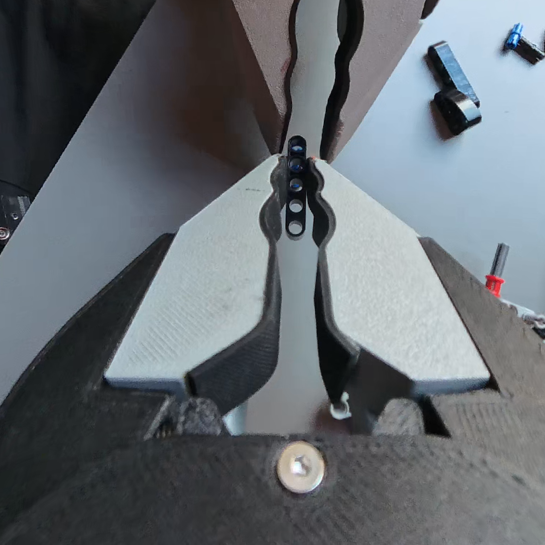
**What's farther from the viewpoint: the surface at <533, 249> or the black beam at <296, 201>?
A) the black beam at <296, 201>
B) the surface at <533, 249>**
B) the surface at <533, 249>

**How far away does the surface at <426, 418> sit from the point where this was shot?
A) 65 millimetres
B) 42 millimetres
C) 101 millimetres
D) 157 millimetres**
A) 65 millimetres

**Which object, the surface at <231, 190> or the surface at <203, 285>, has more distance to the camera?
A) the surface at <203, 285>
B) the surface at <231, 190>**
B) the surface at <231, 190>

**What's the depth of the surface at <207, 154> in this frame?
A) 175 millimetres
B) 96 millimetres**
A) 175 millimetres

**How far is the black beam at <296, 201> away from the surface at <533, 249>?
A) 126 millimetres
B) 77 millimetres
C) 204 millimetres
D) 332 millimetres**
A) 126 millimetres

**From where the camera stands, is the surface at <185, 175> or the surface at <467, 290> closer?
A) the surface at <467, 290>
B) the surface at <185, 175>**
A) the surface at <467, 290>

